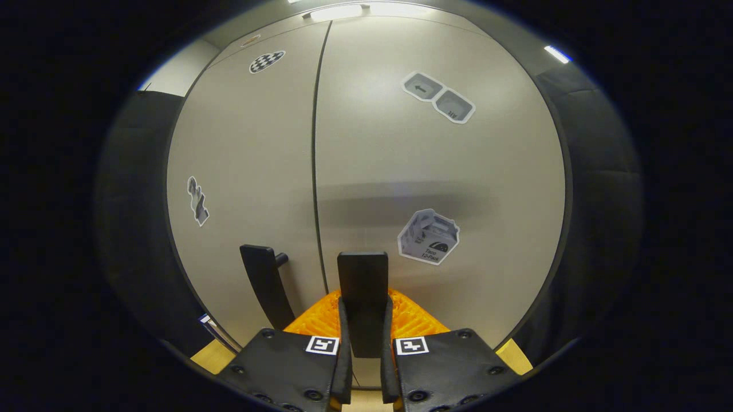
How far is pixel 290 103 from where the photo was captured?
0.124 metres

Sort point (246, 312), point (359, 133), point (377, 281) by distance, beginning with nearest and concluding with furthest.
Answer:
point (377, 281) < point (359, 133) < point (246, 312)

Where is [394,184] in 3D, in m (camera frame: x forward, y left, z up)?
(0.129, -0.018, 0.021)

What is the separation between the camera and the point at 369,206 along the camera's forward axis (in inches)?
5.18

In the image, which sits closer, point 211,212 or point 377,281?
point 377,281

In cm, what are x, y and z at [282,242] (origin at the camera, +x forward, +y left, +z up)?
(13.9, 7.1, -3.0)

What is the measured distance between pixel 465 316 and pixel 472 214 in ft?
0.404

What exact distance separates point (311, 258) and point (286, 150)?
0.329 feet

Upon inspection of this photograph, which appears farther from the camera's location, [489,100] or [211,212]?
[211,212]

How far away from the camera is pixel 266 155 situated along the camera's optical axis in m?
0.130

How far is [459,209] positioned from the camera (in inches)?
5.03

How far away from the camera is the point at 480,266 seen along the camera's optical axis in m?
0.133

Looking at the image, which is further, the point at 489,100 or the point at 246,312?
the point at 246,312

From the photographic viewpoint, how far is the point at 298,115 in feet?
0.410

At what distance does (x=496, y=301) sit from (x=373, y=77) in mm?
270

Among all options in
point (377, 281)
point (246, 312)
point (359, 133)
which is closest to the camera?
point (377, 281)

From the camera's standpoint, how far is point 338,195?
0.132 metres

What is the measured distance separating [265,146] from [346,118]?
0.072 m

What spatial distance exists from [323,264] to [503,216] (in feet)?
0.515

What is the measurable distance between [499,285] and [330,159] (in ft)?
0.668

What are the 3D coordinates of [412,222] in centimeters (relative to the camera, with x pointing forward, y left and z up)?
(13.1, -3.2, -1.0)

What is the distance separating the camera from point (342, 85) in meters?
0.120

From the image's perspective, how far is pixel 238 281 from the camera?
14.9 centimetres
